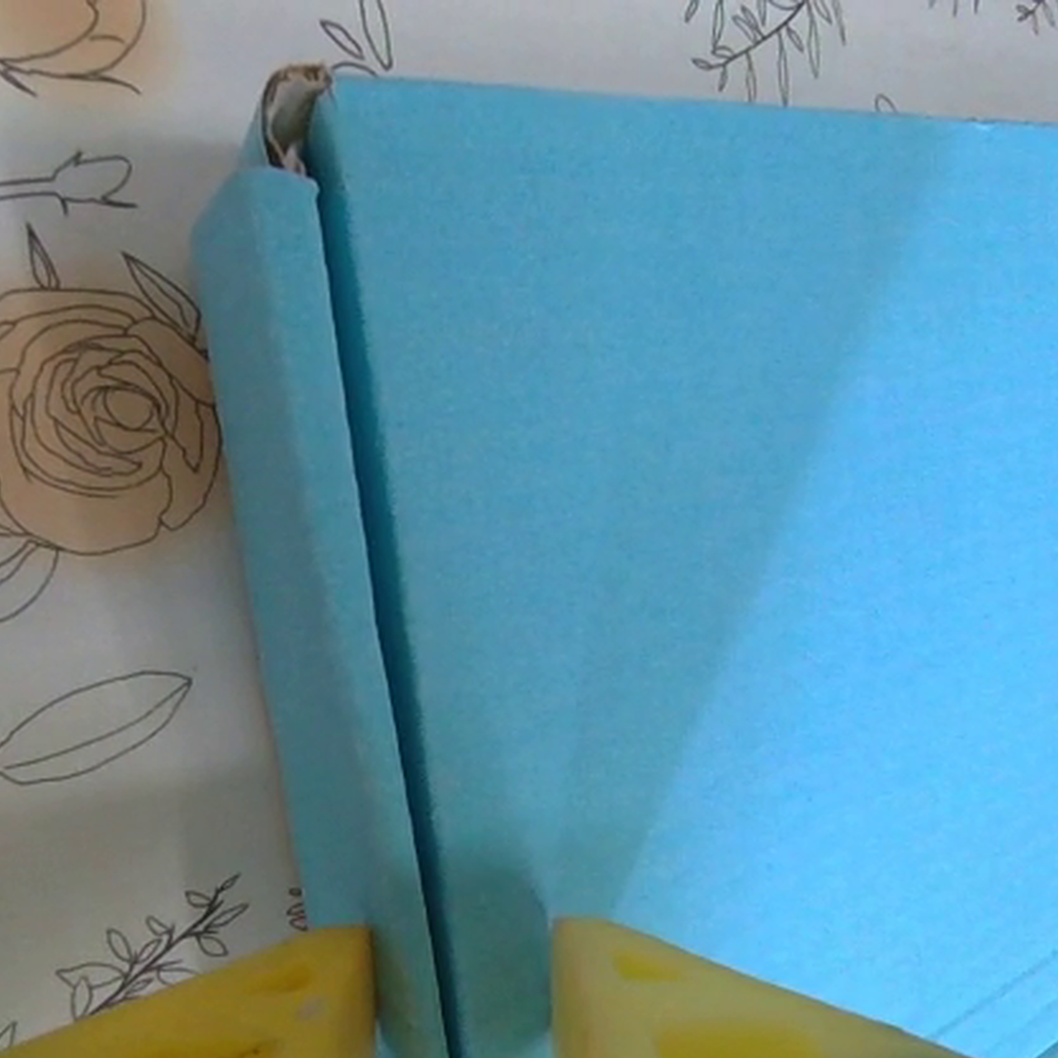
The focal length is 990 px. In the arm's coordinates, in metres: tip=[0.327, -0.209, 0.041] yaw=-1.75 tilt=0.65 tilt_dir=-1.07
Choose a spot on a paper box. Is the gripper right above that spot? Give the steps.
Paper box: at (767, 508)
Going straight down, the gripper lands at: (464, 972)
Gap right in the image ≈ 0.038 m
Gap up in the image ≈ 0.044 m
Image right, in the arm's axes = (cos(yaw), sin(yaw)) = (cos(-1.75), sin(-1.75)) = (-0.178, -0.984)
Image up, in the arm's axes = (-sin(yaw), cos(yaw)) = (0.984, -0.178)
Move = gap right · image right + gap up · image up = 0.038 · (-0.178, -0.984) + 0.044 · (0.984, -0.178) = (0.037, -0.045) m
Goal = tip + move = (0.327, -0.209) + (0.037, -0.045) = (0.364, -0.254) m
Length of the move = √(0.037² + (-0.045)²) = 0.058 m
Lined up (within 0.02 m)? 0.058 ≥ 0.02, so no
